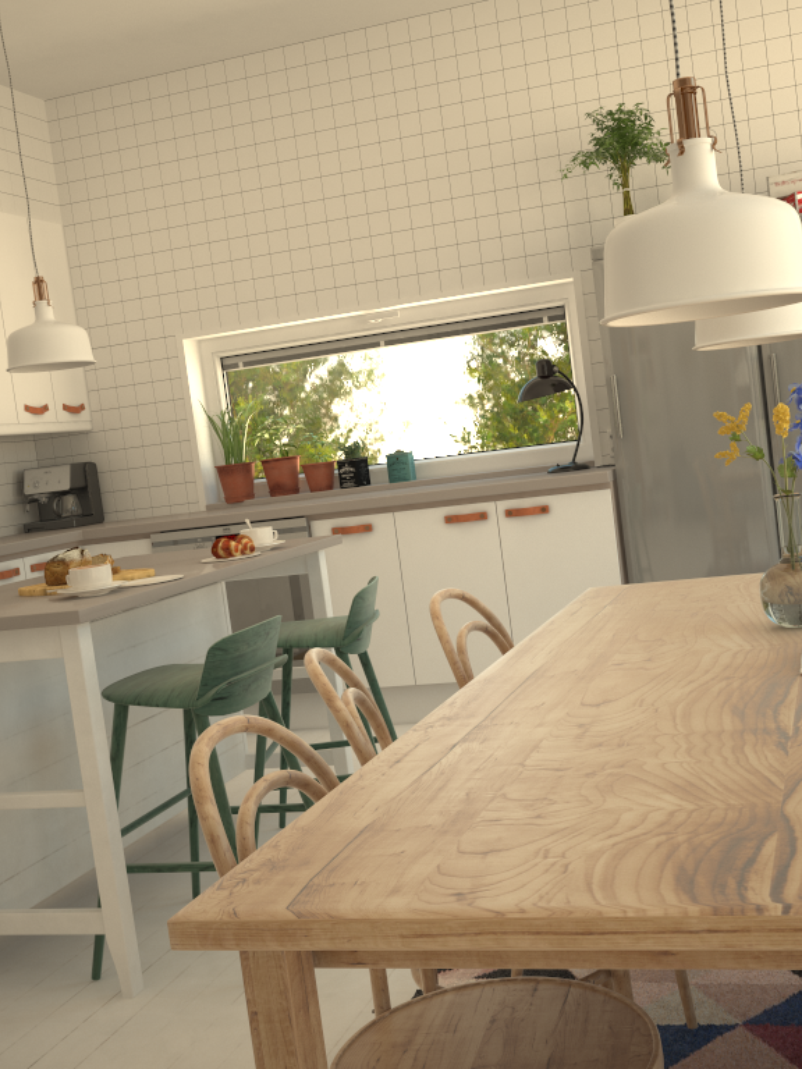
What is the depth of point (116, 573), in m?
3.147
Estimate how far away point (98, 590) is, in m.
2.874
